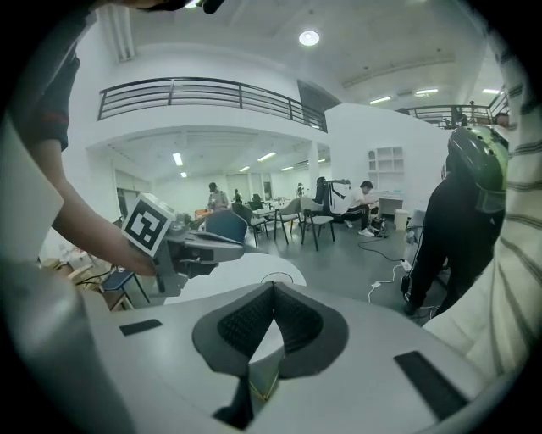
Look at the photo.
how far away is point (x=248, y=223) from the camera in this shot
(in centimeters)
Roughly 236 centimeters.

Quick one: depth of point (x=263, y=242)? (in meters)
About 2.74 meters.

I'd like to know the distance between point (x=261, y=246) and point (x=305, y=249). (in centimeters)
About 91 centimeters, straight-line.

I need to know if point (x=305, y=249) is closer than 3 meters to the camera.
Yes.

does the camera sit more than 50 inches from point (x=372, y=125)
Yes.

